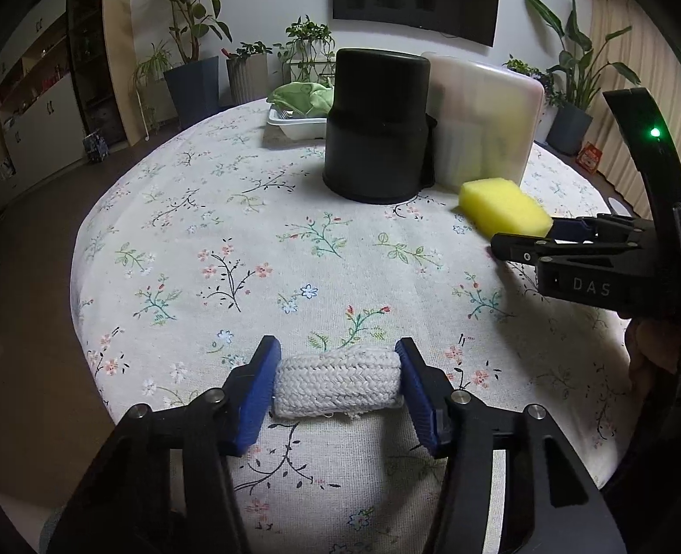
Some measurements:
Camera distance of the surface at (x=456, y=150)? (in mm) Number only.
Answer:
190
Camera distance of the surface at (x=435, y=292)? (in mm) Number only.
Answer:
149
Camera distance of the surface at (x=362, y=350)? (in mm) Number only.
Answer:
105
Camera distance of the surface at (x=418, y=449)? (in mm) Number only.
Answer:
94
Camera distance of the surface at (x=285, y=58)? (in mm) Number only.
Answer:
1345
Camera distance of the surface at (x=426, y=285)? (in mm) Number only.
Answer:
152
